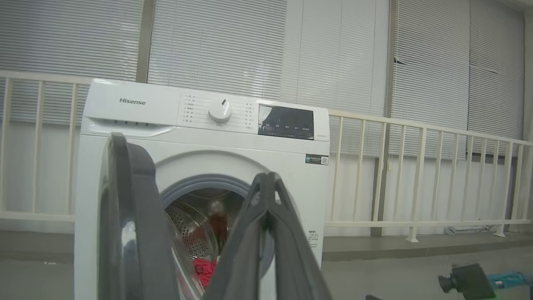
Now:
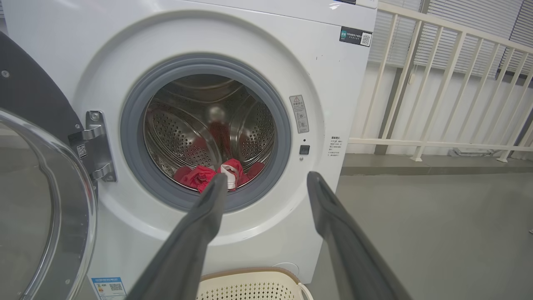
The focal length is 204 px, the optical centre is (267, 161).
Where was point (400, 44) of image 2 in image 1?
[373, 139]
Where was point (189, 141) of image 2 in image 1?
[190, 231]
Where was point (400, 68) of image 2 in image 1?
[377, 158]
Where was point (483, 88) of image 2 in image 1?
[456, 169]
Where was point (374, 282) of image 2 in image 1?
on the gripper
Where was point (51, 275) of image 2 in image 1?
out of view
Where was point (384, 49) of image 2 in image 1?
[359, 144]
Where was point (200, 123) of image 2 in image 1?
[201, 216]
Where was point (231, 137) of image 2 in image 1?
[228, 228]
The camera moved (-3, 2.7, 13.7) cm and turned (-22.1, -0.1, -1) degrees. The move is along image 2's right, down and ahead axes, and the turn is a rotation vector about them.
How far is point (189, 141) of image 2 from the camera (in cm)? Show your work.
Same point in image 1: (190, 231)
Lens distortion: small
Without the rotation = (190, 231) rotated by (22.1, 0.1, 1) degrees = (194, 148)
Parallax in y = 148 − 141 = 7 px, too small to triangulate
Depth by eye ≈ 79.4 cm
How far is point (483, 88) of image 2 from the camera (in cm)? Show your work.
Same point in image 1: (456, 169)
Lens distortion: too large to triangulate
Depth by eye ≈ 165.6 cm
